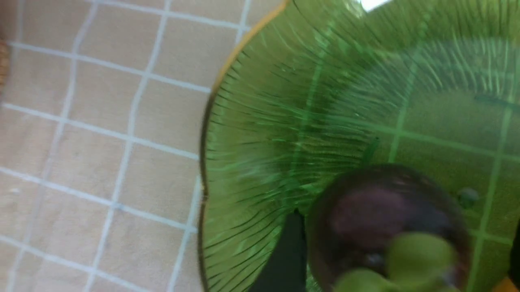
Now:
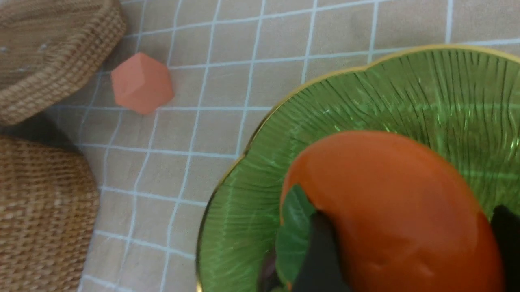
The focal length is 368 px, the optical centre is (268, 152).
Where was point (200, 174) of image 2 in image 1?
[186, 46]
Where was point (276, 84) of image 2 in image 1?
out of view
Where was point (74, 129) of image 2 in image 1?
out of view
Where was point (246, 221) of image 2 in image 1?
[267, 107]
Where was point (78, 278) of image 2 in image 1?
out of view
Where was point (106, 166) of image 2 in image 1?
[27, 16]
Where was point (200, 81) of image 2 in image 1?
out of view
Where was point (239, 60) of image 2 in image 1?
out of view
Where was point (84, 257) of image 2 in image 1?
out of view
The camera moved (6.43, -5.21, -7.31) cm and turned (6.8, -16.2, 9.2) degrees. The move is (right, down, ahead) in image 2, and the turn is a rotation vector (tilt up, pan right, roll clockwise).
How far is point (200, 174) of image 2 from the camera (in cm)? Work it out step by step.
Same point in image 1: (186, 46)
Lens distortion: small
With the camera's turn undone = (186, 46) rotated by (-6.8, 16.2, -9.2) degrees = (280, 100)
Parallax in x = 280 - 200 = 80 px
Pixels from centre = 280 - 268 = 12 px
Depth = (focal length · move right - pixels from centre · move ahead) / parallax = (368 · 6.43 - 12 · (-7.31)) / 80 = (2366.24 - (-87.72)) / 80 = 2453.96 / 80 = 30.7 cm
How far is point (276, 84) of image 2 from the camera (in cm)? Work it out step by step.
Same point in image 1: out of view, so can't triangulate
Depth by eye ≈ 29.4 cm
